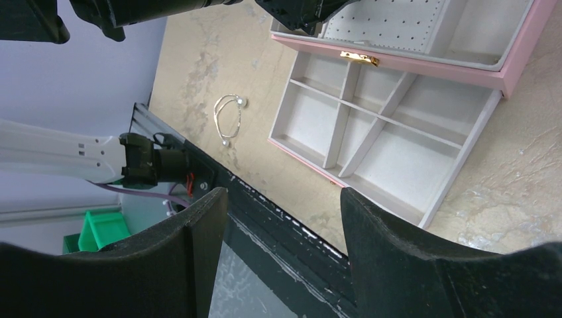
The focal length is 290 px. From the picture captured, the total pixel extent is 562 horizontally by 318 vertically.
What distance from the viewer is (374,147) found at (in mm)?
318

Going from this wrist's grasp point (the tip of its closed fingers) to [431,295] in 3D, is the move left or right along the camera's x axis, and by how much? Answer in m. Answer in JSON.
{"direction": "right", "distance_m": 0.031}

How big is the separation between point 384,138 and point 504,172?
0.111m

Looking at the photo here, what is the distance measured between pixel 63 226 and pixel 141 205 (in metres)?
0.282

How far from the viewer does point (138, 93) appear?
727 mm

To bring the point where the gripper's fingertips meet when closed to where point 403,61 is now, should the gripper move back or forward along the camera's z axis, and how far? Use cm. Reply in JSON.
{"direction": "forward", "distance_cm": 8.0}

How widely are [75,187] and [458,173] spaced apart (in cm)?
81.7

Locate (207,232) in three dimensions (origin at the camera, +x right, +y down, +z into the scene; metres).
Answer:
(-0.030, 0.027, 0.111)

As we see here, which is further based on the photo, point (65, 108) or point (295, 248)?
point (65, 108)

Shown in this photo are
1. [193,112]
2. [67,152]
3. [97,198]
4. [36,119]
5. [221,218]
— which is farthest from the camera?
[97,198]

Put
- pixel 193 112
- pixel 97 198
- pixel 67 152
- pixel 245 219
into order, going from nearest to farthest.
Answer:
1. pixel 67 152
2. pixel 245 219
3. pixel 193 112
4. pixel 97 198

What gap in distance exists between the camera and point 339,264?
0.349 m

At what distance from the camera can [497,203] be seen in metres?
0.250

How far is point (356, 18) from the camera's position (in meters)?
0.260

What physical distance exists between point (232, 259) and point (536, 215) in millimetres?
397

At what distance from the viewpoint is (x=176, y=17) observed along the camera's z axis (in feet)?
2.039

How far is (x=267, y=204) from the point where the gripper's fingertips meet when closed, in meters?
0.286

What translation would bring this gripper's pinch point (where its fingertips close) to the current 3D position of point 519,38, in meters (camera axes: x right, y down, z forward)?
(0.148, -0.094, 0.029)

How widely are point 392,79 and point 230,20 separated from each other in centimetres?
32.6

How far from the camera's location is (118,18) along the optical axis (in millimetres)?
136

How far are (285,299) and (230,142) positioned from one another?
261 mm

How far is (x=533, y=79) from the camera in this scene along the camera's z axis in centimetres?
23.5

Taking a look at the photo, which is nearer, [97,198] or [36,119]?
[36,119]

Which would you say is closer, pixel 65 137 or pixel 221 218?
pixel 221 218

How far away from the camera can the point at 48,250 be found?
0.791 meters

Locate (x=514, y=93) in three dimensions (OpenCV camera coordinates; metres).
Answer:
(0.195, -0.060, 0.243)

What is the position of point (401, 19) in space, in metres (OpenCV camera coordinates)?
(0.094, -0.118, 0.233)
